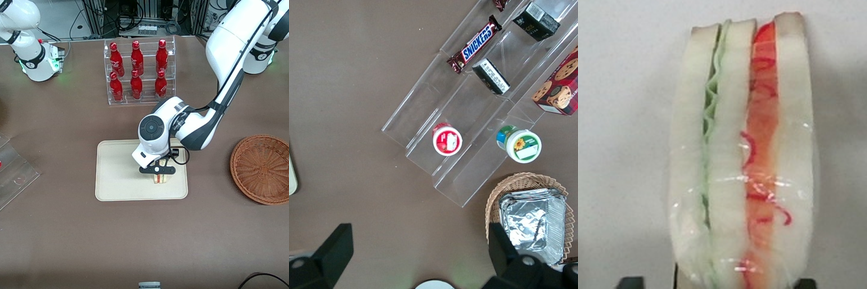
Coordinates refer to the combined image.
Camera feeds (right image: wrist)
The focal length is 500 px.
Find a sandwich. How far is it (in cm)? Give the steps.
Location: (739, 199)
Endpoints: (669, 227), (812, 227)
Apparent span = 812 - 669 = 143 px
Actual span ≈ 4.4 cm
Depth = focal length × actual span / apparent span = 500 × 4.4 / 143 = 15.4 cm
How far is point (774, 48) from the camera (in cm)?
18.5
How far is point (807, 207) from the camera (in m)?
0.153
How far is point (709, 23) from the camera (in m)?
0.209
